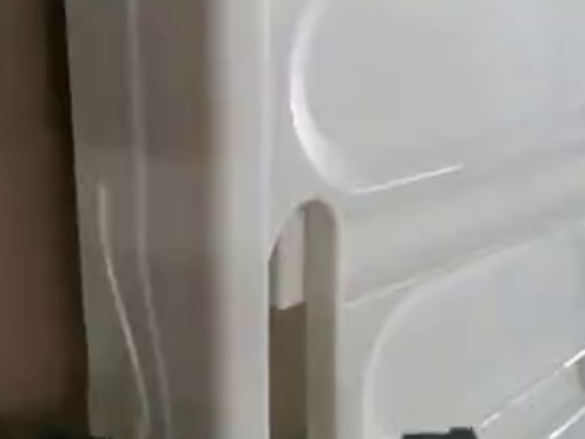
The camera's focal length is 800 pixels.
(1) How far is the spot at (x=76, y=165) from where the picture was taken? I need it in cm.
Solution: About 16.5 cm.
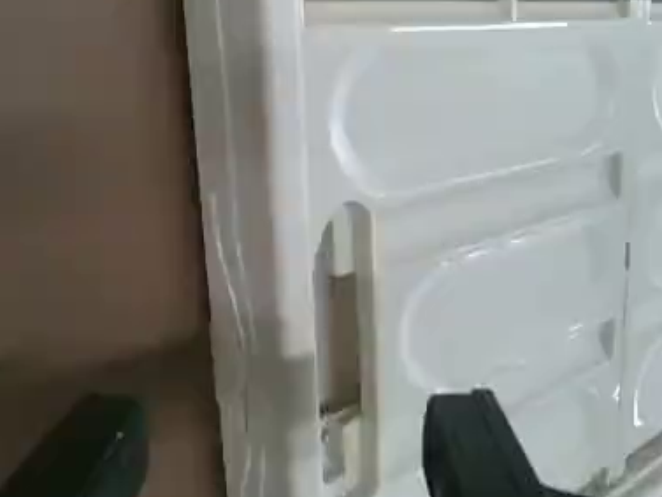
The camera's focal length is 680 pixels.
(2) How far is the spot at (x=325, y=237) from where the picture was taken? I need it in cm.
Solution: About 22.5 cm.
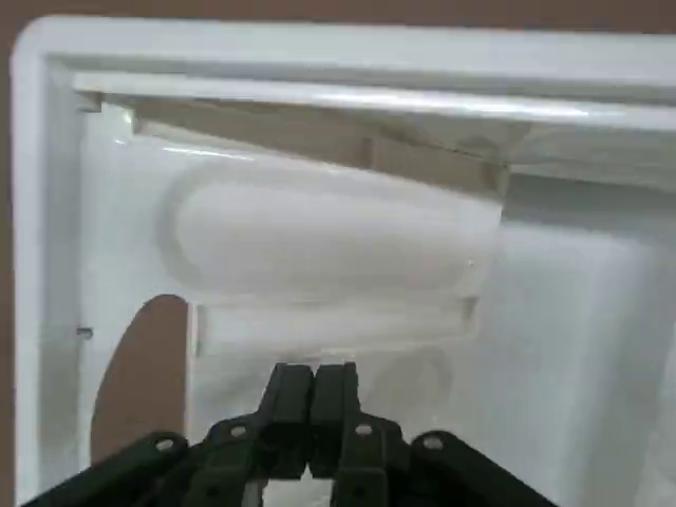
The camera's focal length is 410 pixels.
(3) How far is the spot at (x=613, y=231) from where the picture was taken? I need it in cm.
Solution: About 26.1 cm.
